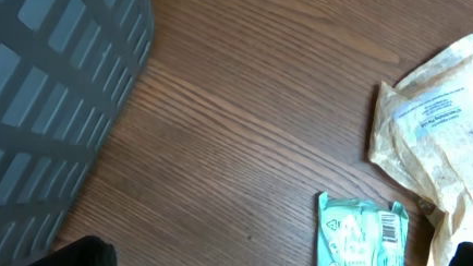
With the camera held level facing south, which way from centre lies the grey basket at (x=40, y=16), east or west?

East

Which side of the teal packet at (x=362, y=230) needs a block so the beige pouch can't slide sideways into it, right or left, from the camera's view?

Right

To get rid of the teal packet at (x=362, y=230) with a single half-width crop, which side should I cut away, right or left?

Right

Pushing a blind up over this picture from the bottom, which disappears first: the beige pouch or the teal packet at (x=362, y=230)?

The teal packet

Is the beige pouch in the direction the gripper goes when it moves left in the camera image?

No

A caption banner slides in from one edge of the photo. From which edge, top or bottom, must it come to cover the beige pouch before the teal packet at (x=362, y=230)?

Top

